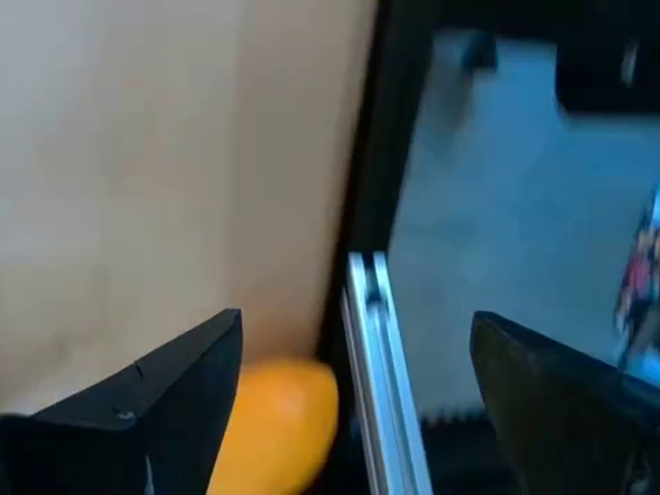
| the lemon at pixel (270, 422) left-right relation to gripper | left |
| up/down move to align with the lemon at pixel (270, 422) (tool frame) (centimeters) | down by 8 |
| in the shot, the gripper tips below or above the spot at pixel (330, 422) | above |
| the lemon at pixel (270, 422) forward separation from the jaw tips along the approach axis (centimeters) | 6 |
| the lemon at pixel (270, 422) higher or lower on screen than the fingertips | lower |
